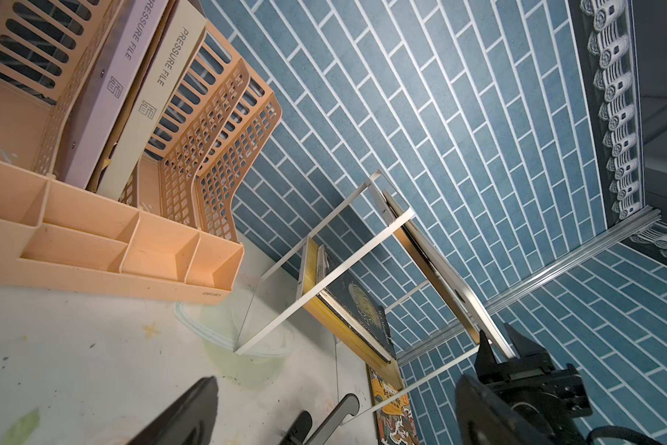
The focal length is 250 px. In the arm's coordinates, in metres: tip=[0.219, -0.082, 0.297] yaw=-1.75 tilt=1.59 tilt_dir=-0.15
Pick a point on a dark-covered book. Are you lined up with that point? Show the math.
Dark-covered book: pixel (356, 308)
Spot straight below the gripper: below the image
Error right in the image ≈ 0.191 m
Error up in the image ≈ 0.289 m
Image right, in the arm's axes = (cos(yaw), sin(yaw)) = (cos(-1.75), sin(-1.75)) = (-0.178, -0.984)
Image up, in the arm's axes = (-sin(yaw), cos(yaw)) = (0.984, -0.178)
Move = error right × image right + error up × image up = 0.191 × (-0.178, -0.984) + 0.289 × (0.984, -0.178) = (0.250, -0.239) m
New position = tip + move = (0.219, -0.082) + (0.250, -0.239) = (0.469, -0.321) m
Length of the move = √(0.250² + (-0.239)²) = 0.346 m
Lined up (within 0.02 m)? 0.346 ≥ 0.02, so no
